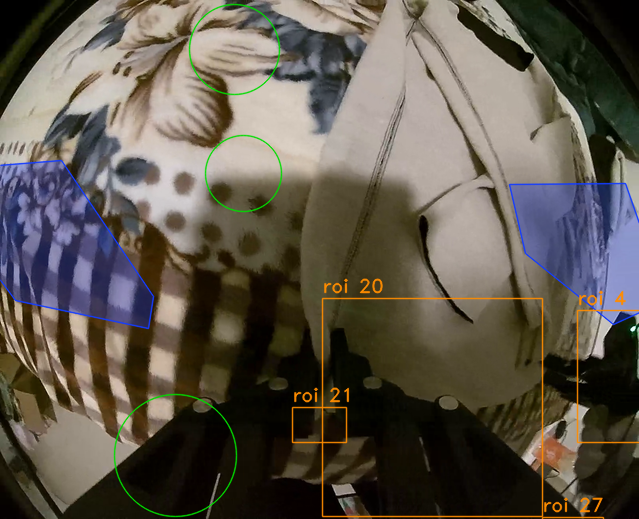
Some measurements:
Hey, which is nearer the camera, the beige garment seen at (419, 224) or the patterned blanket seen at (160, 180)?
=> The patterned blanket sits closer.
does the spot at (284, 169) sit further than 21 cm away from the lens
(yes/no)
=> No.
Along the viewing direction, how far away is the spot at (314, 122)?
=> It's roughly 9.9 cm from the lens.
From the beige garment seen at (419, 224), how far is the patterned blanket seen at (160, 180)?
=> Around 12.6 cm.
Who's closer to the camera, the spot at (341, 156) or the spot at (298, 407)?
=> The spot at (298, 407) sits closer.
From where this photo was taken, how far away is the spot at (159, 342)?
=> Around 9.4 cm.
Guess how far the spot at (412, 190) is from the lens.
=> Depth: 11.3 cm.
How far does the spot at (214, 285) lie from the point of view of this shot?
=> 9.9 cm from the camera.
